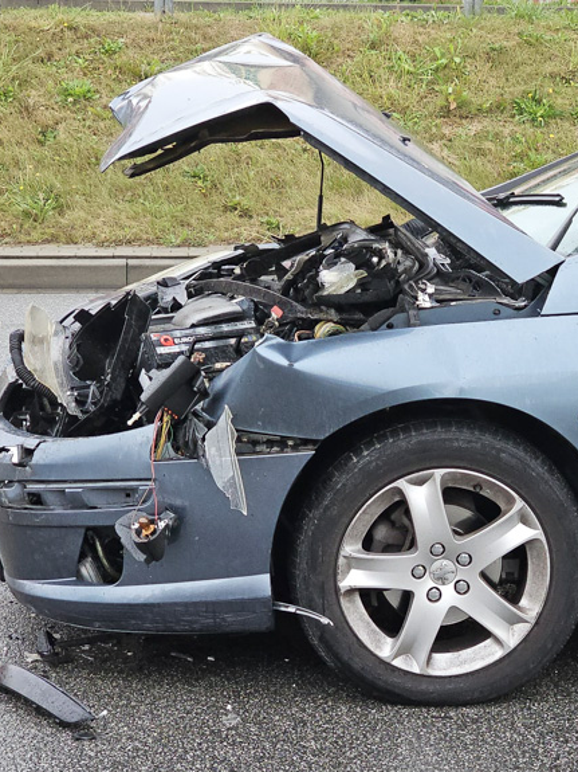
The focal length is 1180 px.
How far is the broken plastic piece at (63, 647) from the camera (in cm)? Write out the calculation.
Edge pixels: (38, 632), (113, 637)
Actual size ≈ 21.8 cm
Size in the image = √((113 - 38)² + (637 - 632)²) = 75 px
Depth = focal length · actual size / size in the image = 1180 · 21.8 / 75 = 343.0 cm
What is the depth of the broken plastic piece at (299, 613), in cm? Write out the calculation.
Edge pixels: (272, 604), (332, 621)
Actual size ≈ 15.8 cm
Size in the image = √((332 - 272)² + (621 - 604)²) = 62 px
Depth = focal length · actual size / size in the image = 1180 · 15.8 / 62 = 300.7 cm
